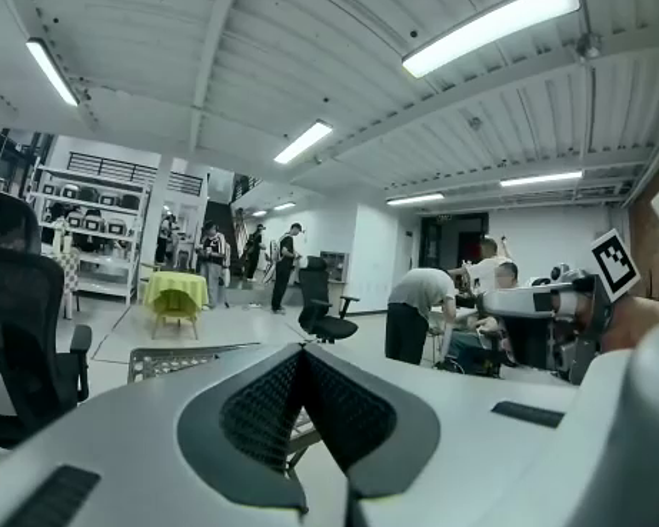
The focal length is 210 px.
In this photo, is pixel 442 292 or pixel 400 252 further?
pixel 400 252

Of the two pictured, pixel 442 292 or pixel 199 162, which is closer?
pixel 442 292

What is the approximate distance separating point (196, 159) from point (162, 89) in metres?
1.70

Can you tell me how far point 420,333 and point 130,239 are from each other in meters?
3.80

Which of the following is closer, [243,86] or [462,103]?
[462,103]

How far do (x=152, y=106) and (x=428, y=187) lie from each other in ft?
16.15

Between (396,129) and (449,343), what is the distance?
2.35m

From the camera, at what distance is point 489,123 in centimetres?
195.4

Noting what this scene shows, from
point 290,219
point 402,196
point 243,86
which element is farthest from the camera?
point 290,219

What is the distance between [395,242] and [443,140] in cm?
296.7

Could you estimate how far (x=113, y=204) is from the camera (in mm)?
2290

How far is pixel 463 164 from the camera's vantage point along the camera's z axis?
3079 millimetres

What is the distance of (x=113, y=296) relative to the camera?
2530mm

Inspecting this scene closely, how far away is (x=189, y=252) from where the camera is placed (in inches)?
217.28

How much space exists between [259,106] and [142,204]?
225.1 cm

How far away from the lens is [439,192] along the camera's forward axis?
3621mm

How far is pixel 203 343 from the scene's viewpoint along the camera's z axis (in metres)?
2.17

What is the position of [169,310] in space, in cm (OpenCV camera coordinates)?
(-186.2, 60.7, 215.3)

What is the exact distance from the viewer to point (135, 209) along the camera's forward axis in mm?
2467

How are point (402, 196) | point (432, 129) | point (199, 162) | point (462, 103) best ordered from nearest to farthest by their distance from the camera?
point (462, 103) < point (432, 129) < point (199, 162) < point (402, 196)

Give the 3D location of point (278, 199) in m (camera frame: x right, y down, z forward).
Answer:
(-1.336, -1.676, 5.350)

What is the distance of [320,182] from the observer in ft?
15.38

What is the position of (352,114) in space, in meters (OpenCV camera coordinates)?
(0.311, -1.779, 2.247)
